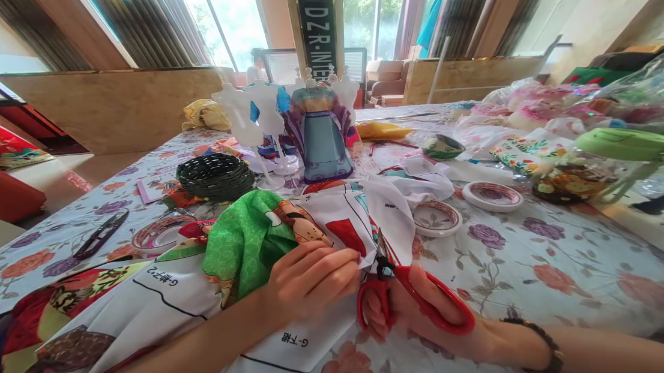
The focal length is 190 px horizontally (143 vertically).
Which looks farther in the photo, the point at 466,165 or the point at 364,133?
the point at 364,133

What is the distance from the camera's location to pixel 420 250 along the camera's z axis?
267 millimetres

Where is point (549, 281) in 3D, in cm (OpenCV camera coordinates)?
(26.2, 15.2, 21.4)

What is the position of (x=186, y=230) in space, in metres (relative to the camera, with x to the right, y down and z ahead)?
(-0.179, 0.073, 0.251)

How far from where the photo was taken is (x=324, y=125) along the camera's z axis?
33.3 cm

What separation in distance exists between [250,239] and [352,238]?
0.377 ft

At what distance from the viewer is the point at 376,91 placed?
3.310m

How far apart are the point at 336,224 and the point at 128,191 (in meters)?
0.528

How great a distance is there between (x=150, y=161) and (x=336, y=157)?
58.2 cm

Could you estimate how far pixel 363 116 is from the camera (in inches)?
36.79

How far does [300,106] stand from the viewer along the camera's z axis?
0.316 m

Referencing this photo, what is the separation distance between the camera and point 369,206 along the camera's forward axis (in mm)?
302

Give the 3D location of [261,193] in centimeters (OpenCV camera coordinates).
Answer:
(-9.9, 1.3, 28.2)

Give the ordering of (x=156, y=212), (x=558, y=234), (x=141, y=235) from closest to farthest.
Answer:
(x=558, y=234), (x=141, y=235), (x=156, y=212)

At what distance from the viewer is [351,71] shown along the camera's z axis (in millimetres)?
2844

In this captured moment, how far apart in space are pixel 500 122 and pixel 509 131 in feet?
0.494

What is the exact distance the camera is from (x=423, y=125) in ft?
2.507

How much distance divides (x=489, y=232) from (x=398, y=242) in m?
0.151

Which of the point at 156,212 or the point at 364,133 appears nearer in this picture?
the point at 156,212

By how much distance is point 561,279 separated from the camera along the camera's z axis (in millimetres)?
214

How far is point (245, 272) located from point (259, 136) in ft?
0.932

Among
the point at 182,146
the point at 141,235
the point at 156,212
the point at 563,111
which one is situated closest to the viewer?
the point at 141,235

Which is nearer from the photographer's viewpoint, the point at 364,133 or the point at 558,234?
the point at 558,234
